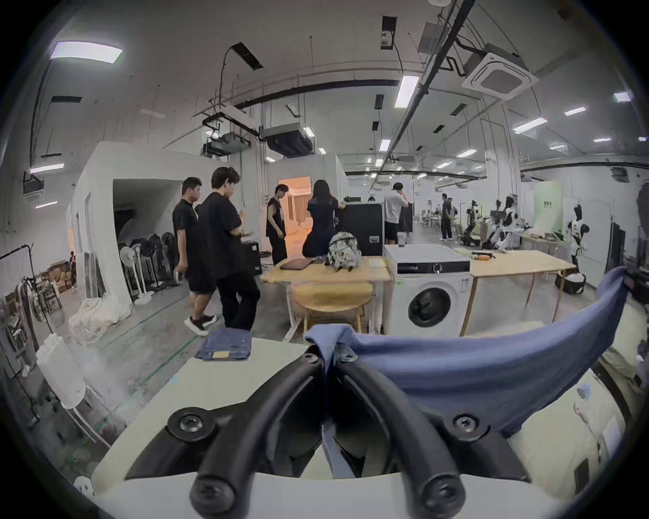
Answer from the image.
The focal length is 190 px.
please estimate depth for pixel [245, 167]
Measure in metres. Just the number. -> 5.355
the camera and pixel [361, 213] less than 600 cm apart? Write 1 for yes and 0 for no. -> 1
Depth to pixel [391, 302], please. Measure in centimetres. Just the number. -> 132.9
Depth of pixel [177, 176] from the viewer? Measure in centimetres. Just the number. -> 337.4
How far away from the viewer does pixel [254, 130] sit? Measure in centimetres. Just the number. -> 436.7
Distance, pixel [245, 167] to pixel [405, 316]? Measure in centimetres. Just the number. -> 613.8
